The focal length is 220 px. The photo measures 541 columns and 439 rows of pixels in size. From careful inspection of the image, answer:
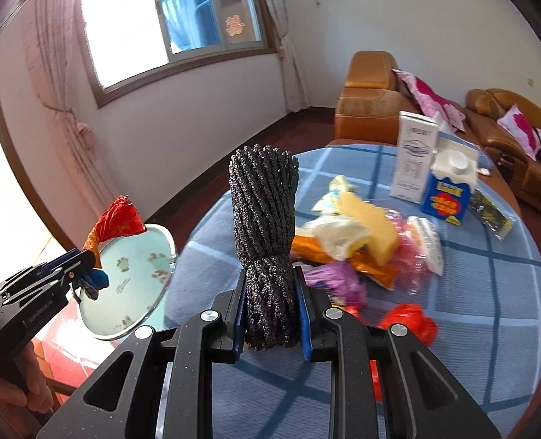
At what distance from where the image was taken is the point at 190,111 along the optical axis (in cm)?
127.9

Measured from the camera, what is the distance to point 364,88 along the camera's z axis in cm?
94.0

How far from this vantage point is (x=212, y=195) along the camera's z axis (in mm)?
1509

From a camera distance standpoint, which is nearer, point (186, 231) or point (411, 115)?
point (411, 115)

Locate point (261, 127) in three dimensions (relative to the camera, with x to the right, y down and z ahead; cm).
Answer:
(-8.4, -89.2, 199.4)

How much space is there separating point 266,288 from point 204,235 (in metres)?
0.221

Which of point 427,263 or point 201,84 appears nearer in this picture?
point 427,263

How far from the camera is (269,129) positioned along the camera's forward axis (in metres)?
2.087

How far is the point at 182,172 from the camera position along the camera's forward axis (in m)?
1.376

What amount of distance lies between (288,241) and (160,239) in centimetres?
31.4

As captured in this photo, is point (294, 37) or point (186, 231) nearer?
point (186, 231)

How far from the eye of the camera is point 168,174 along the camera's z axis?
1279 millimetres

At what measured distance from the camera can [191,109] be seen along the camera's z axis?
4.199 ft

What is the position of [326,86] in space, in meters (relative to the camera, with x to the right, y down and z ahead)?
(0.639, -1.514, 2.097)

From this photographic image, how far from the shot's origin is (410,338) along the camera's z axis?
55mm

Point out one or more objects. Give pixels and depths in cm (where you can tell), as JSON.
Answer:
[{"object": "blue carton", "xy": [447, 189], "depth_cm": 22.4}, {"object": "red scrap", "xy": [408, 320]}, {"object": "blue checked tablecloth", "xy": [483, 270]}, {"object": "white carton", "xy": [414, 157], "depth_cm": 24.7}, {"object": "dark packet", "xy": [489, 214]}]

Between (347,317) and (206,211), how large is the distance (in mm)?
1394

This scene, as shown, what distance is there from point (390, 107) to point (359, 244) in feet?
3.237
